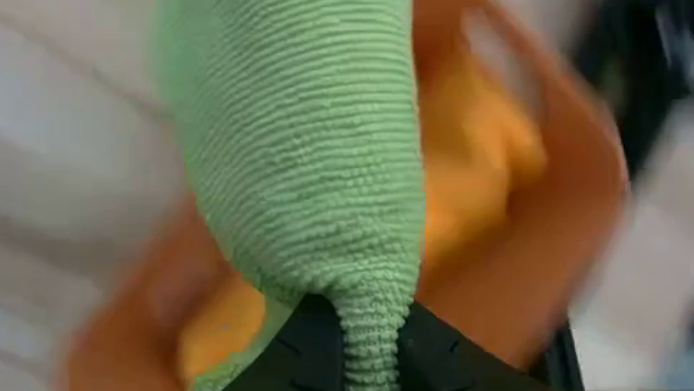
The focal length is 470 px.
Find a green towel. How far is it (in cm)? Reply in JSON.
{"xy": [288, 71], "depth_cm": 8.5}
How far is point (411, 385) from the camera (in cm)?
7.0
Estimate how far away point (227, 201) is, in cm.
9.4
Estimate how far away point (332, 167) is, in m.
0.084
